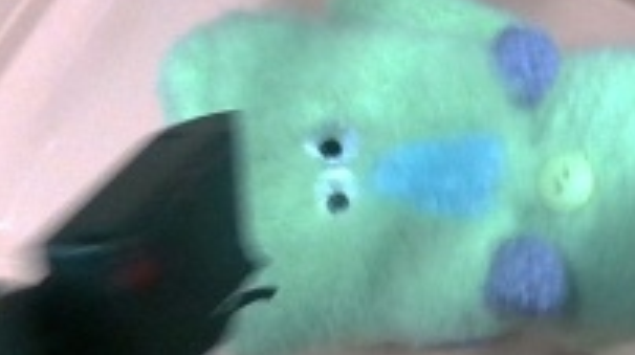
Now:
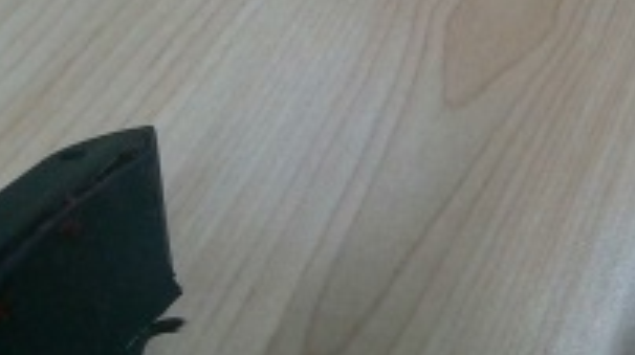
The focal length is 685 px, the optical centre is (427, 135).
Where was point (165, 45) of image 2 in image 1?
out of view
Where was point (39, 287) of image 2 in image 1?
on the gripper
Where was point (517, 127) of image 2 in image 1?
out of view
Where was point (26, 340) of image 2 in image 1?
on the gripper
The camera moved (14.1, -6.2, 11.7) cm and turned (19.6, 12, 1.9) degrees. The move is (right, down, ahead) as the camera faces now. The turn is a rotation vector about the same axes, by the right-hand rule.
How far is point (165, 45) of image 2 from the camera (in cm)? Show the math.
Match in image 1: out of view, so can't triangulate
Depth ≈ 15.0 cm
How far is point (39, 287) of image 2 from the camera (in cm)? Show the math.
Match in image 1: it moves with the camera, so can't triangulate
Depth ≈ 6.2 cm
